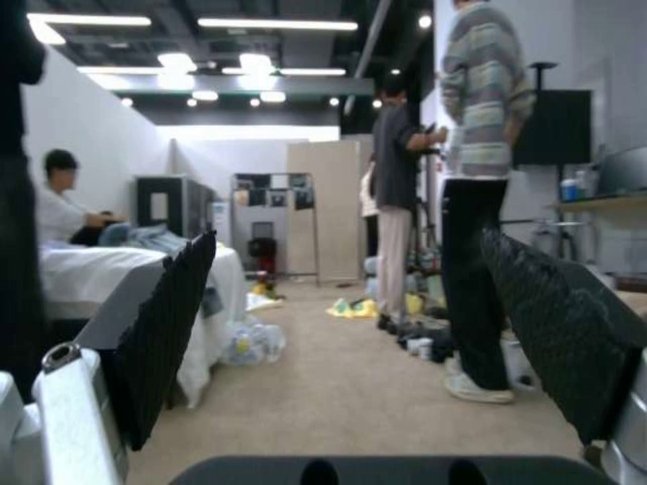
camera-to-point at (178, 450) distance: 1.27 meters
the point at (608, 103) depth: 4.07 meters
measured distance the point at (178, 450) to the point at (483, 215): 1.49 meters
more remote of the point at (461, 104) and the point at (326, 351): the point at (326, 351)
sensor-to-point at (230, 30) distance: 6.58 meters
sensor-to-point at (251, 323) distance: 2.28 meters
